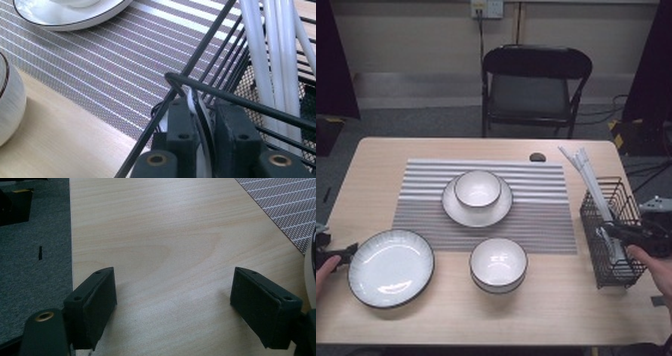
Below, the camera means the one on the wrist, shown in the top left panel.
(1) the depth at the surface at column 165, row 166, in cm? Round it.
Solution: Depth: 6 cm.
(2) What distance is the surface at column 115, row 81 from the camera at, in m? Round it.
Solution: Depth: 0.29 m.
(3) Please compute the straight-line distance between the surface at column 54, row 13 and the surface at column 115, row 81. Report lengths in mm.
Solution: approx 155 mm
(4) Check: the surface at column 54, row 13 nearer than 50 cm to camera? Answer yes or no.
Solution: yes
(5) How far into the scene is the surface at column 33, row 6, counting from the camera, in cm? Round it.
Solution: Approximately 38 cm.
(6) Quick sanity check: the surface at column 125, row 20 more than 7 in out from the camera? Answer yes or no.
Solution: yes
